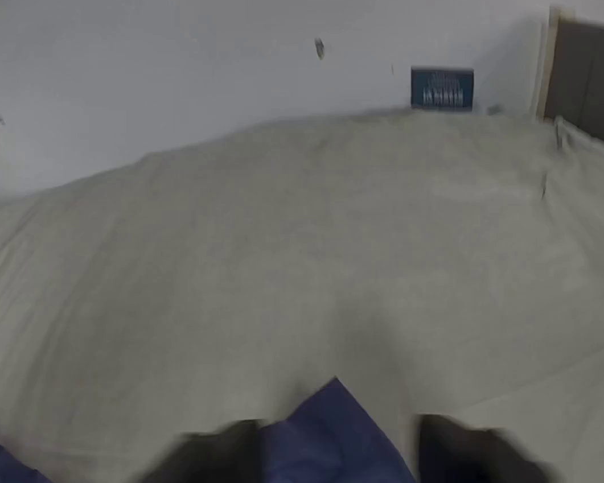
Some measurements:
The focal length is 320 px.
Report the depth value at the spot at [579, 238].
10.8 in
What depth would a depth sensor at the camera report for the spot at [99, 401]?
8.6 in
Which is further into the scene, the spot at [283, 278] or the spot at [344, 229]?
the spot at [344, 229]
From where the camera stands, is the spot at [303, 288] or the spot at [344, 13] closer?
the spot at [303, 288]
How far from the camera would you say the spot at [327, 279] is?
11.5 in
